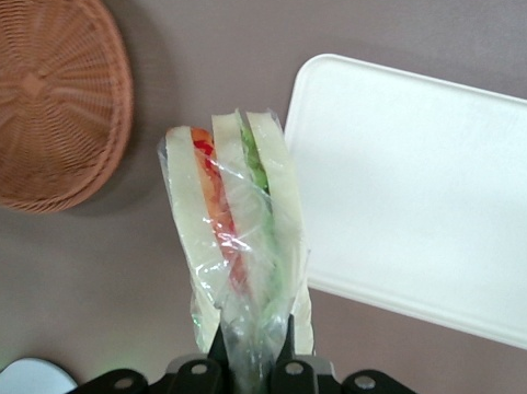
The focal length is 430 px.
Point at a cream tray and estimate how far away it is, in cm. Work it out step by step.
Location: (462, 204)
Edges: (427, 321), (481, 90)
Size in pixels = √((481 - 427)² + (321 - 90)²) = 237 px
Real size ≈ 27.1 cm
Depth = focal length · real size / size in pixels = 430 · 27.1 / 237 = 49.2 cm
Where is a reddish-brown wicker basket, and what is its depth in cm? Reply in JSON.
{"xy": [24, 73], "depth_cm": 50.6}
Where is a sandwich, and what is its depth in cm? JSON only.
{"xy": [231, 218], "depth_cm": 15.1}
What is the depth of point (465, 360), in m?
0.517
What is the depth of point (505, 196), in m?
0.456
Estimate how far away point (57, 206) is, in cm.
50.2
